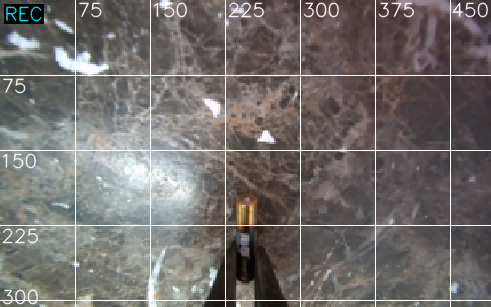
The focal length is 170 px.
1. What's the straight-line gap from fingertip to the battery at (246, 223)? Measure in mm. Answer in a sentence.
The gap from the gripper tips to the battery at (246, 223) is around 23 mm.
